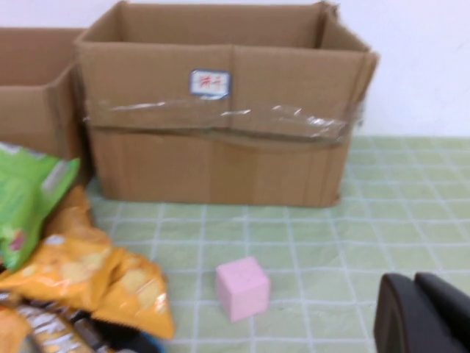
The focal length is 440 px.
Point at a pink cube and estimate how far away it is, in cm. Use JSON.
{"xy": [243, 288], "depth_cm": 36.7}
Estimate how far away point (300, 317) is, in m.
0.386
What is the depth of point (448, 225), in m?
0.496
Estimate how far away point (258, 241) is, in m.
0.460
